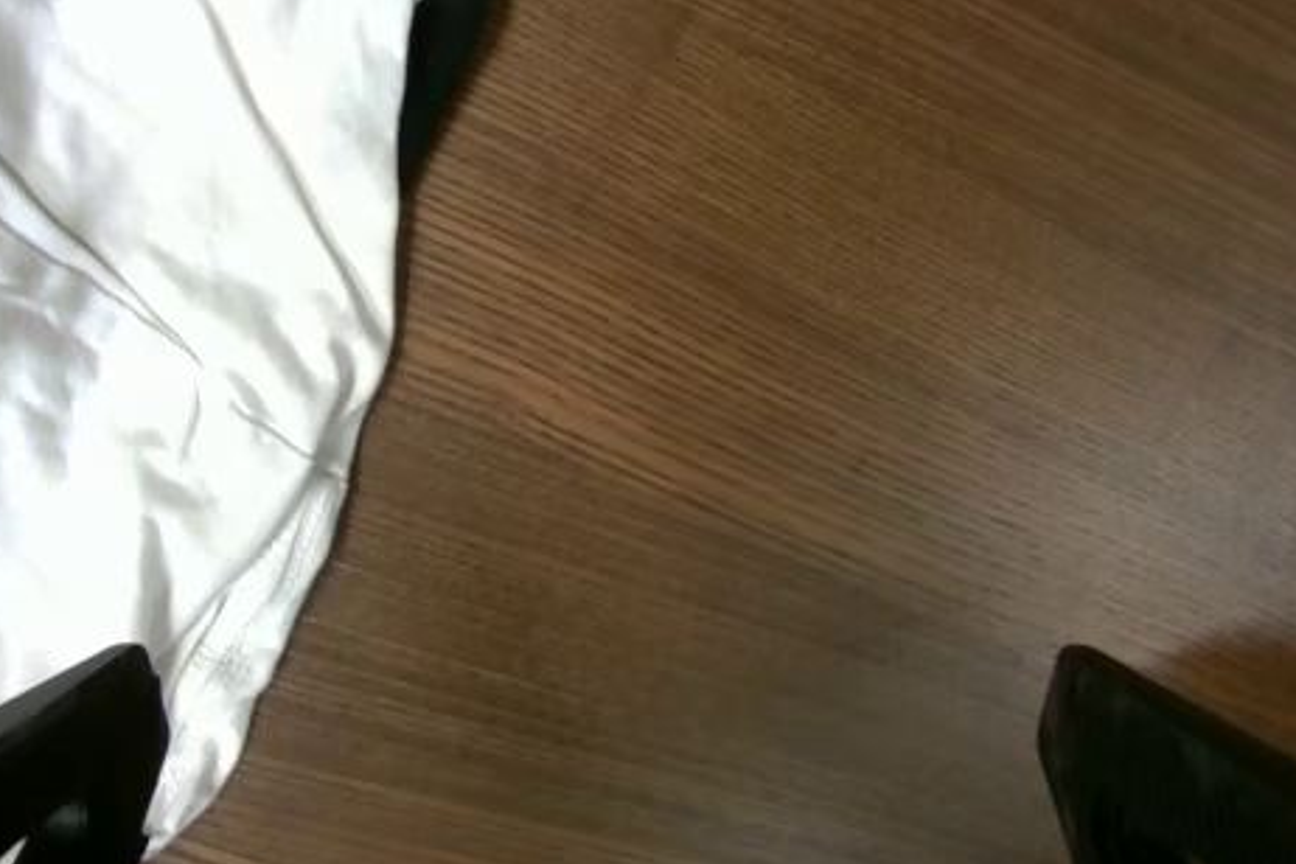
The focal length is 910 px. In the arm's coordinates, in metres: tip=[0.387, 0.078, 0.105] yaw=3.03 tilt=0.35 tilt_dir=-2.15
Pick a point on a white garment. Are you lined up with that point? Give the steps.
White garment: pixel (57, 57)
Spot straight below the gripper: (522, 443)
Error right in the picture ≈ -0.085 m
Error up in the picture ≈ 0.079 m
Picture right, in the arm's axes = (cos(yaw), sin(yaw)) = (cos(3.03), sin(3.03)) = (-0.994, 0.111)
Picture up, in the arm's axes = (-sin(yaw), cos(yaw)) = (-0.111, -0.994)
Move = error right × picture right + error up × picture up = -0.085 × (-0.994, 0.111) + 0.079 × (-0.111, -0.994) = (0.076, -0.088) m
Goal = tip + move = (0.387, 0.078) + (0.076, -0.088) = (0.463, -0.010) m
Distance to move = √(0.076² + (-0.088)²) = 0.116 m
Lined up (within 0.02 m)? 0.116 ≥ 0.02, so no
